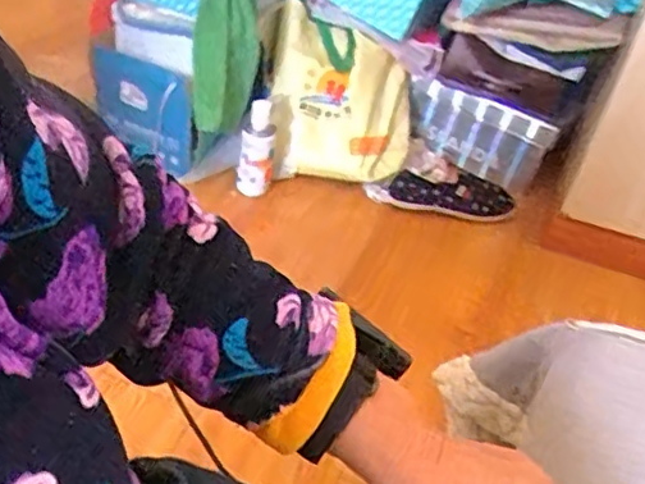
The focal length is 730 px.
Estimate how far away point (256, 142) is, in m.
1.31
